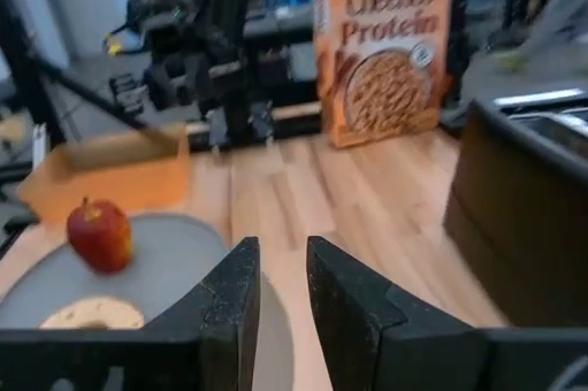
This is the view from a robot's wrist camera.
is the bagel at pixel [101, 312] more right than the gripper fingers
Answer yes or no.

no

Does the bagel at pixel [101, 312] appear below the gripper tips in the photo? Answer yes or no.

Yes.

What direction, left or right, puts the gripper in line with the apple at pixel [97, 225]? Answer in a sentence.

Measured against the claw, the apple at pixel [97, 225] lies left.

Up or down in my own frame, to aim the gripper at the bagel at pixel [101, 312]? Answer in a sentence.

To aim directly at the bagel at pixel [101, 312], the end effector must shift, in its own frame, down.

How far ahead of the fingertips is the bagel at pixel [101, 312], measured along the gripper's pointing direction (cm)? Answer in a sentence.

The forward distance from the fingertips along the gripper's axis to the bagel at pixel [101, 312] is 21.4 centimetres.

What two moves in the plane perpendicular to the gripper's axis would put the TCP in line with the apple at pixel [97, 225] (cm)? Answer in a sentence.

Aligning the claw with the apple at pixel [97, 225] in the end effector's frame takes 18.3 centimetres left and 13.1 centimetres down.

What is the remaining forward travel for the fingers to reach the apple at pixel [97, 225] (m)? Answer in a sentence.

The gripper's remaining advance to be level with the apple at pixel [97, 225] is 0.277 metres.

